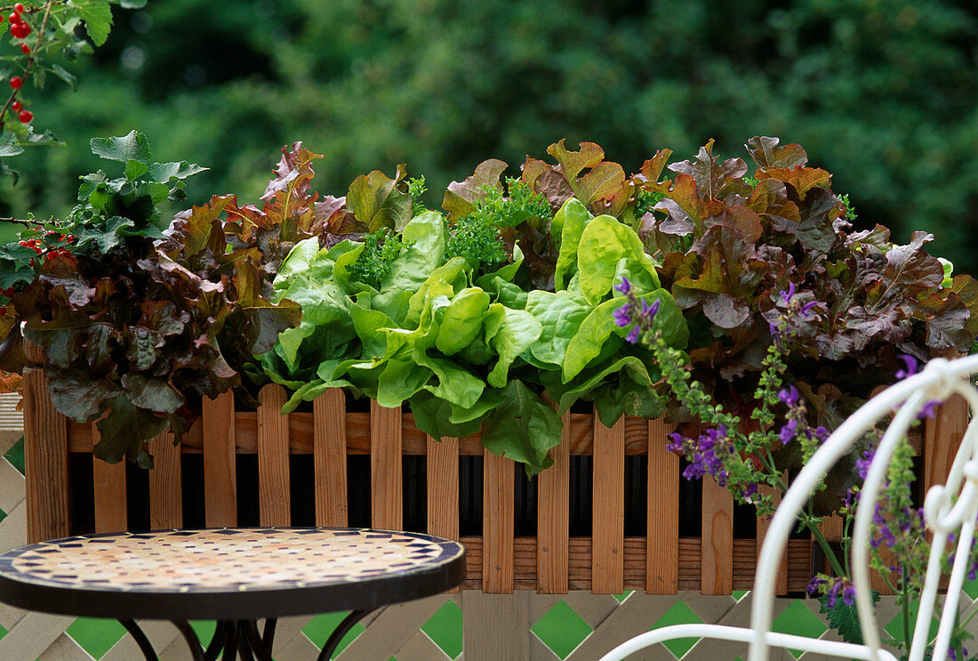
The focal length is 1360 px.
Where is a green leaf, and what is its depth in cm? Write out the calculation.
Location: (522, 428)
Opposite edges: (507, 384), (538, 472)
Span in the image = sqrt((538 - 507)^2 + (472 - 384)^2) = 93 px
True span: about 9.8 cm
Depth = focal length * true span / span in the image = 1360 * 9.8 / 93 = 143.3 cm
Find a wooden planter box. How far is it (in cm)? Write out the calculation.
Location: (442, 491)
Opposite edges: (31, 456), (941, 477)
Span in the image = sqrt((941 - 31)^2 + (477 - 456)^2) = 910 px
True span: about 98.7 cm
Depth = focal length * true span / span in the image = 1360 * 98.7 / 910 = 147.5 cm
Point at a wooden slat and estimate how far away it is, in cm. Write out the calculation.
Location: (408, 435)
Opposite edges: (68, 435), (918, 440)
Span in the image = sqrt((918 - 68)^2 + (440 - 435)^2) = 850 px
True span: about 92.8 cm
Depth = focal length * true span / span in the image = 1360 * 92.8 / 850 = 148.5 cm
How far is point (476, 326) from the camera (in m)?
1.43
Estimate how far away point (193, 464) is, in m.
1.52
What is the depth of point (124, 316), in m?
1.43
